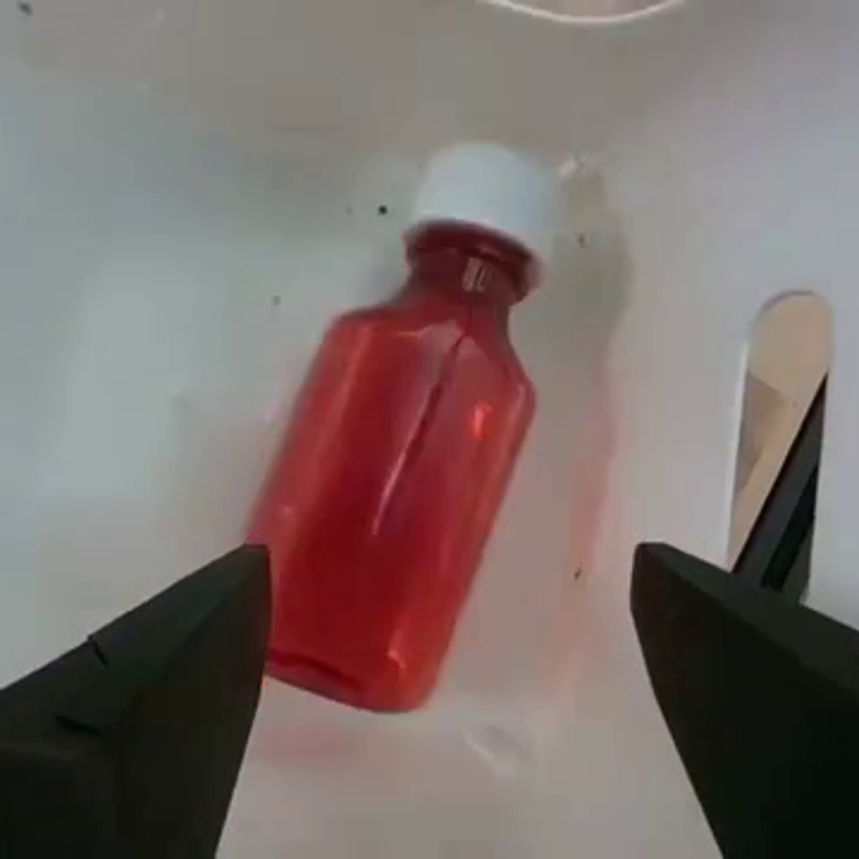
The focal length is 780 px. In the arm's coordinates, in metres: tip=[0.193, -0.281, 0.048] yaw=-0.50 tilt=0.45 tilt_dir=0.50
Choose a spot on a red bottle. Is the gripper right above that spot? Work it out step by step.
Red bottle: at (413, 406)
Where the gripper would land: (402, 547)
Error right in the picture ~ 0.002 m
Error up in the picture ~ 0.025 m
Picture right, in the arm's axes = (cos(yaw), sin(yaw)) = (cos(-0.50), sin(-0.50)) = (0.878, -0.479)
Picture up, in the arm's axes = (-sin(yaw), cos(yaw)) = (0.479, 0.878)
Move = error right * picture right + error up * picture up = 0.002 * (0.878, -0.479) + 0.025 * (0.479, 0.878) = (0.014, 0.021) m
Target = tip + move = (0.193, -0.281) + (0.014, 0.021) = (0.207, -0.260) m
Length of the move = sqrt(0.014**2 + 0.021**2) = 0.025 m
Lined up (within 0.02 m)? 0.025 >= 0.02, so no
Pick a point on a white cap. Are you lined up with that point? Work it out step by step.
White cap: at (487, 189)
Where the gripper would land: (402, 547)
Error right in the picture ~ 0.021 m
Error up in the picture ~ 0.071 m
Picture right, in the arm's axes = (cos(yaw), sin(yaw)) = (cos(-0.50), sin(-0.50)) = (0.878, -0.479)
Picture up, in the arm's axes = (-sin(yaw), cos(yaw)) = (0.479, 0.878)
Move = error right * picture right + error up * picture up = 0.021 * (0.878, -0.479) + 0.071 * (0.479, 0.878) = (0.052, 0.052) m
Target = tip + move = (0.193, -0.281) + (0.052, 0.052) = (0.245, -0.229) m
Length of the move = sqrt(0.052**2 + 0.052**2) = 0.074 m
Lined up (within 0.02 m)? 0.074 >= 0.02, so no
